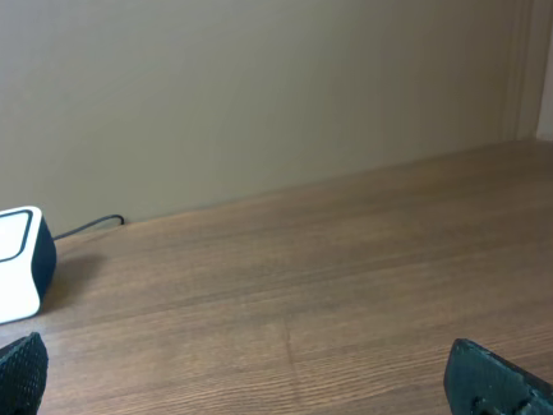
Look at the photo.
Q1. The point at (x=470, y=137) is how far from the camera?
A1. ~66.4 centimeters

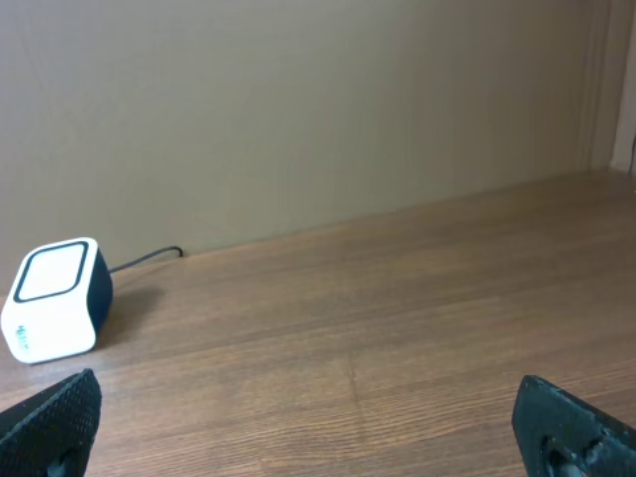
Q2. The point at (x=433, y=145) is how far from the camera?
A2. ~61.0 centimeters

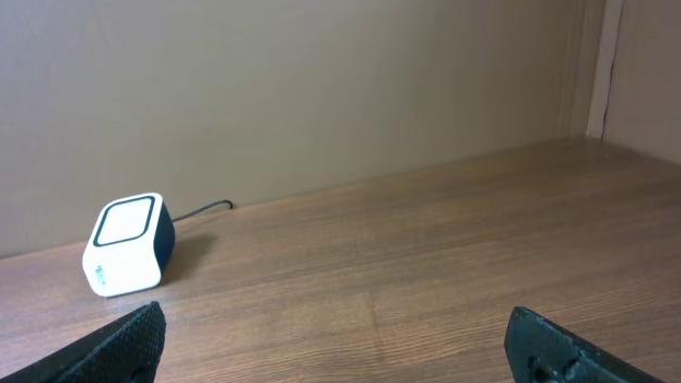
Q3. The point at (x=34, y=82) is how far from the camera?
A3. ~50.4 centimeters

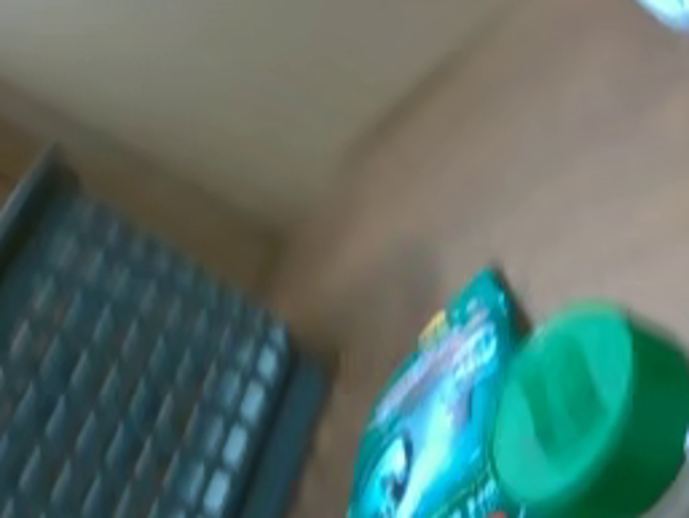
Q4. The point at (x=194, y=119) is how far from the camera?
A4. ~101.8 centimeters

